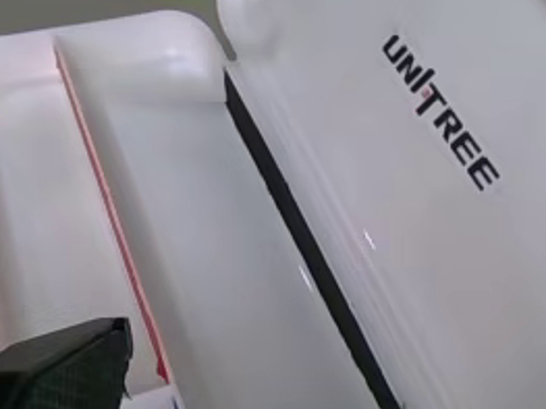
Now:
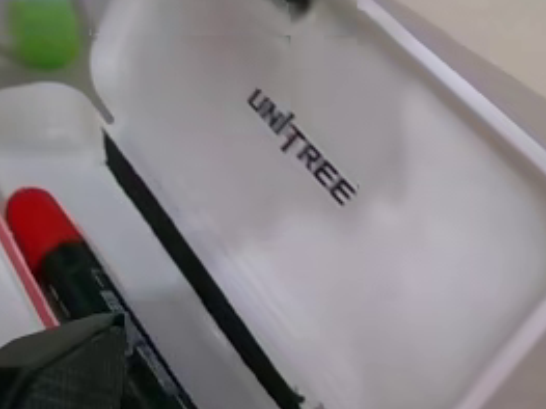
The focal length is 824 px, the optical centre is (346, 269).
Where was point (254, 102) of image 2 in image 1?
[390, 51]
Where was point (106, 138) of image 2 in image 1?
[227, 79]
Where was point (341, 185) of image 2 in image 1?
[482, 165]
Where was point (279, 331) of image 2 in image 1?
[395, 330]
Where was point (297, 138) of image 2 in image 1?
[436, 100]
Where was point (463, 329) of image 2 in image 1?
out of view
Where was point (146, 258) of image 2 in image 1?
[257, 224]
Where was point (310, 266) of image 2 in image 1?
[437, 260]
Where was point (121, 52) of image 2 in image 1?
out of view
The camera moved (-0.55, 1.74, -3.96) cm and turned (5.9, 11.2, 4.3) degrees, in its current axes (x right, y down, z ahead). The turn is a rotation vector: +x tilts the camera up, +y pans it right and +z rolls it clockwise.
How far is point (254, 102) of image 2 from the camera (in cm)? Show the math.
Match in image 1: (390, 51)
Lens distortion: small
Without the rotation = (390, 51) rotated by (-5.9, -11.2, -4.3) degrees = (216, 141)
Disparity in y = 141 − 102 = 39 px
Pixels from centre = 141 − 269 = -128 px
Depth = (focal length × move down − pixels from centre × move ahead) / disparity = (824 × 1.74 − (-128) × (-3.96)) / 39 = (1433.76 − 506.88) / 39 = 926.88 / 39 = 23.8 cm
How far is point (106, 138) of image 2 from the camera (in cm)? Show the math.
Match in image 1: (227, 79)
Lens distortion: small
Without the rotation = (227, 79) rotated by (-5.9, -11.2, -4.3) degrees = (48, 175)
Disparity in x = 48 − 106 = -58 px
Pixels from centre = 48 − 346 = -298 px
Depth = (focal length × move right − pixels from centre × move ahead) / disparity = (824 × (-0.55) − (-298) × (-3.96)) / (-58) = (-453.2 − 1180.08) / (-58) = -1633.28 / (-58) = 28.2 cm
